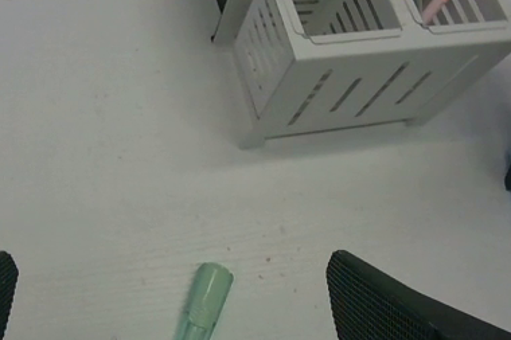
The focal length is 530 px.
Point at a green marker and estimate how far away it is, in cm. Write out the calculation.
Pixel: (210, 285)
Opposite edges: (183, 314), (214, 326)
Apparent size = √((214 − 183)² + (326 − 314)²) = 33 px
True size ≈ 2.4 cm
Depth = focal length × true size ÷ apparent size = 530 × 2.4 ÷ 33 = 38.5 cm
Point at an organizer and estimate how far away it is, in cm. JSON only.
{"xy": [336, 53], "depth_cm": 33.8}
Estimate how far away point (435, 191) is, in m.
0.471
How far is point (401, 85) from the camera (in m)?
0.401
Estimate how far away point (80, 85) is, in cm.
44.2
